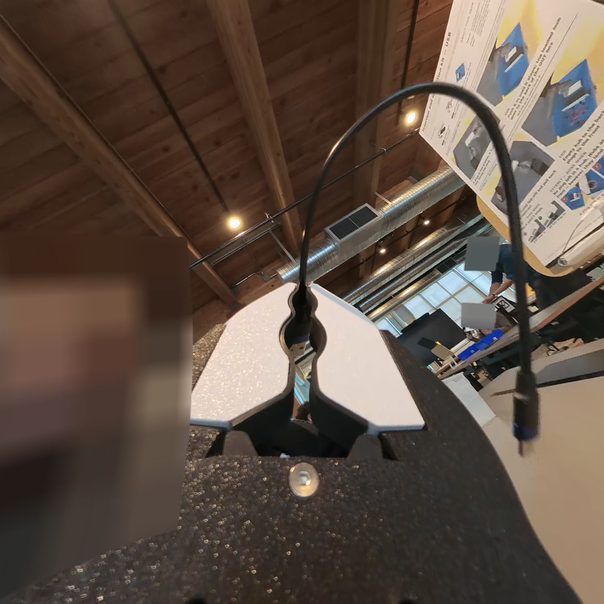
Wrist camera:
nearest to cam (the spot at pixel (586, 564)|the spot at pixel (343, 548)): the spot at pixel (343, 548)
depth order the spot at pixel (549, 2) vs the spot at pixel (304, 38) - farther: the spot at pixel (304, 38)
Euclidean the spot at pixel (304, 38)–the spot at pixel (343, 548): 306 cm
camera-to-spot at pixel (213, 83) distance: 202 cm
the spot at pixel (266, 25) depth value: 193 cm
